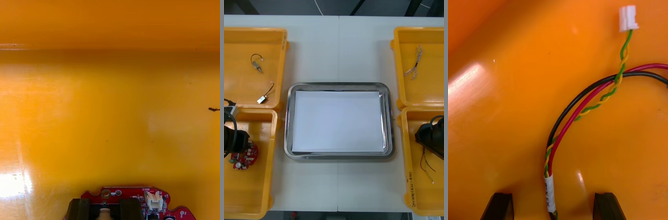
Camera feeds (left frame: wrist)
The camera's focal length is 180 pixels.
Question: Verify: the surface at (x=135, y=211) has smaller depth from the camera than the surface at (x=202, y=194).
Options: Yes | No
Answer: Yes

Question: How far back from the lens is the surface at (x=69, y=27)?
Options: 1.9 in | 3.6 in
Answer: 3.6 in

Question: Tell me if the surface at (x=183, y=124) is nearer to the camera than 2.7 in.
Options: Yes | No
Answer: No

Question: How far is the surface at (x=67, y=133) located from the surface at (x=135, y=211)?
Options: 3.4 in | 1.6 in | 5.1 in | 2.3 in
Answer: 2.3 in

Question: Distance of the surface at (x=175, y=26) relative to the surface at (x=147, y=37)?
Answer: 0.6 in.

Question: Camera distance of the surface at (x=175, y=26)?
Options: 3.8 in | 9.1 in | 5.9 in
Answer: 3.8 in

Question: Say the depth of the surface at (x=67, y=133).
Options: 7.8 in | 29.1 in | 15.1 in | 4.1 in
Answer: 4.1 in

